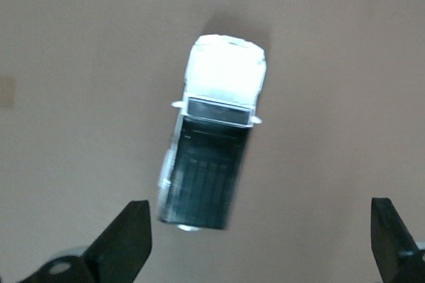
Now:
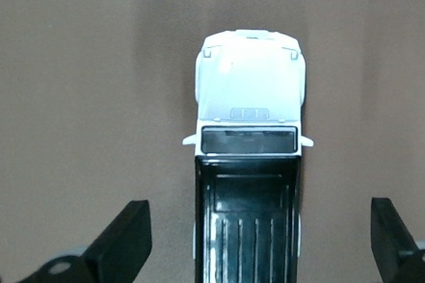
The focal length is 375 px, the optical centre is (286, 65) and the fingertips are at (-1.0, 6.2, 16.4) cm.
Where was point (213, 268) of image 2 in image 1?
[177, 190]
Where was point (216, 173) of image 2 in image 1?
[192, 129]
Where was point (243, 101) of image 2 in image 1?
[218, 85]
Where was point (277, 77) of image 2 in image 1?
[244, 73]
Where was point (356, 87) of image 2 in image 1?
[298, 89]
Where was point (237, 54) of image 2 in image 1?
[221, 52]
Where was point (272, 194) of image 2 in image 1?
[226, 148]
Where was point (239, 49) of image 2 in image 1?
[222, 49]
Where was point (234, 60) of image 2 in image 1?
[218, 56]
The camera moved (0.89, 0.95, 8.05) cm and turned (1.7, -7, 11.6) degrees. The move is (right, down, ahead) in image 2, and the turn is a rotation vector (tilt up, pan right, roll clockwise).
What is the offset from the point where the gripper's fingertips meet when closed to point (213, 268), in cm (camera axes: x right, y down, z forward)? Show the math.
In image 1: (177, 190)
Lens distortion: small
Without the rotation = (177, 190) rotated by (-1.7, 7, -11.6) degrees = (252, 214)
Disparity in y = 214 − 268 = -54 px
Pixels from centre = 214 − 65 = 149 px
Depth = (focal length × move down − pixels from centre × move ahead) / disparity = (375 × 0.95 − 149 × 8.05) / (-54) = (356.25 − 1199.45) / (-54) = -843.2 / (-54) = 15.6 cm
Right of the camera = (x − centre x) × depth / focal length = (213 − 286) × 15.6 / 375 = -3.0 cm
Down from the camera = (y − centre y) × depth / focal length = (268 − 65) × 15.6 / 375 = 8.4 cm
From the fingertips = (right, down, depth) − fingertips = (-3.0, 8.4, 15.6) − (-1.0, 6.2, 16.4) = (-2.0, 2.2, -0.8) cm
Between the fingers? no
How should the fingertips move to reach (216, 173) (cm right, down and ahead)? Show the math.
In image 1: (192, 129)
Lens distortion: small
Without the rotation = (192, 129) rotated by (-1.7, 7, -11.6) degrees = (254, 152)
Disparity in x = 254 − 216 = 38 px
Pixels from centre = 254 − 286 = -32 px
Depth = (focal length × move right − pixels from centre × move ahead) / disparity = (375 × 0.89 − (-32) × 8.05) / 38 = (333.75 − (-257.6)) / 38 = 591.35 / 38 = 15.6 cm
Right of the camera = (x − centre x) × depth / focal length = (216 − 286) × 15.6 / 375 = -2.9 cm
Down from the camera = (y − centre y) × depth / focal length = (173 − 65) × 15.6 / 375 = 4.5 cm
From the fingertips = (right, down, depth) − fingertips = (-2.9, 4.5, 15.6) − (-1.0, 6.2, 16.4) = (-1.9, -1.7, -0.8) cm
Between the fingers? no
